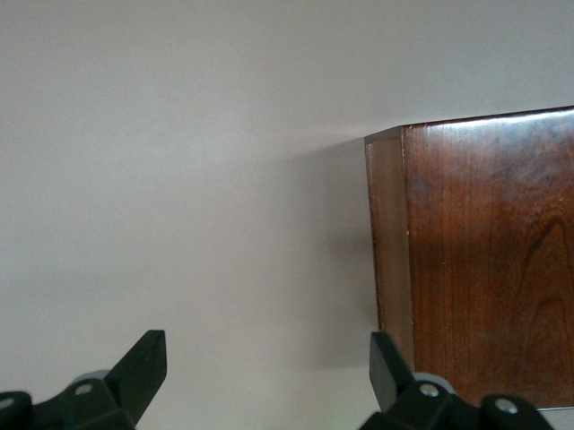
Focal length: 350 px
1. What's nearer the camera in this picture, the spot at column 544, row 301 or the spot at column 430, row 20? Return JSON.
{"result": "spot at column 544, row 301"}
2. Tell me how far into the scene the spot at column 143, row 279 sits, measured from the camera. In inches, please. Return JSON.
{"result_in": 24.5}
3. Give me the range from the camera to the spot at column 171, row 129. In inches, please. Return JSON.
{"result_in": 22.8}
